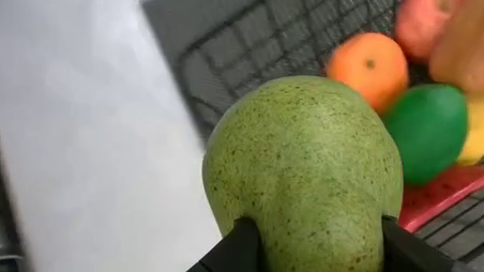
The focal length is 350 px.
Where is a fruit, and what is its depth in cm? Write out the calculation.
Position in the image: (426, 119)
Endpoints: (417, 87), (444, 169)
Apparent size = √((444 - 417)² + (169 - 87)²) = 86 px
Real size ≈ 6.7 cm
Distance = focal length · real size / apparent size = 350 · 6.7 / 86 = 27.3 cm
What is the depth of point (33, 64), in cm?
41.5
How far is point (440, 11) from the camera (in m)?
0.285
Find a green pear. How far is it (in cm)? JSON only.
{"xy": [303, 164], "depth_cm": 9.7}
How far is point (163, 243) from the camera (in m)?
0.356
